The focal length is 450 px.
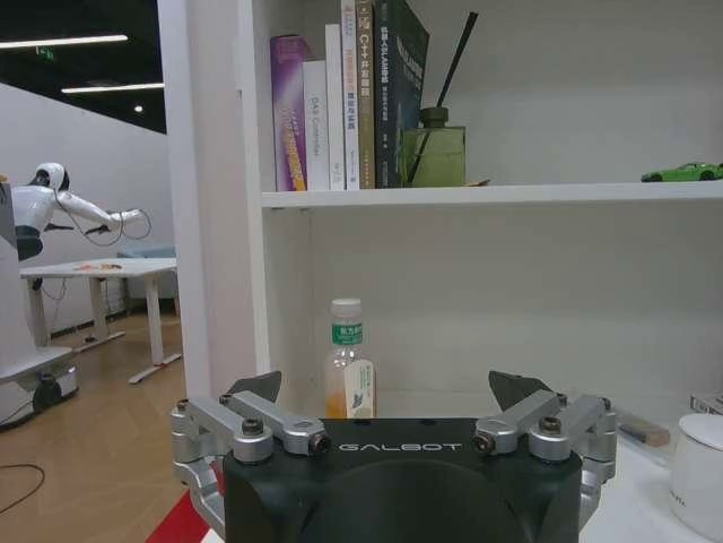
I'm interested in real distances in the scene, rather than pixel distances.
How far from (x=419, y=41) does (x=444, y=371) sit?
1.789ft

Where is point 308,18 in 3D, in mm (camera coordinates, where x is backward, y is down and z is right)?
(-727, -428, -89)

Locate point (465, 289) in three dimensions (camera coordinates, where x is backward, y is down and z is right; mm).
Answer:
(-770, 18, 179)

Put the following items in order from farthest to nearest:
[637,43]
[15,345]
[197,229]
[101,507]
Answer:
[15,345] > [101,507] > [197,229] > [637,43]

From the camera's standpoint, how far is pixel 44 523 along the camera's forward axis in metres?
1.617

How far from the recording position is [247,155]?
541mm

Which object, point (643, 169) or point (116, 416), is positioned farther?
point (116, 416)

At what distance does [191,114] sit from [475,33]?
50.5 cm

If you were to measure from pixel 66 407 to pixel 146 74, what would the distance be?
5.525 metres

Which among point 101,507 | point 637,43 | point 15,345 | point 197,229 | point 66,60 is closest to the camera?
point 637,43

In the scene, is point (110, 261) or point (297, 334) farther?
point (110, 261)

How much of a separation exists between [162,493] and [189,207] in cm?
144.8

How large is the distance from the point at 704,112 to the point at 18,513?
2383 millimetres

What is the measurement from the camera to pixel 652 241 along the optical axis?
718mm

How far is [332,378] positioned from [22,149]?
14.795 feet

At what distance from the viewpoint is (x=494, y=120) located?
2.377ft

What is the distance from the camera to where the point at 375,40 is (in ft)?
1.817

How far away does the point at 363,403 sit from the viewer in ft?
1.940

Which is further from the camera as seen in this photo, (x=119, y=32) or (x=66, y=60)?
(x=66, y=60)

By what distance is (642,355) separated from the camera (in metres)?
0.744

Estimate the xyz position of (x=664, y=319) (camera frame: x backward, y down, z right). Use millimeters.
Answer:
(-732, 68, 502)

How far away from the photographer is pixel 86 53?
6.485 m

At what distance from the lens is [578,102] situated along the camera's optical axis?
27.68 inches
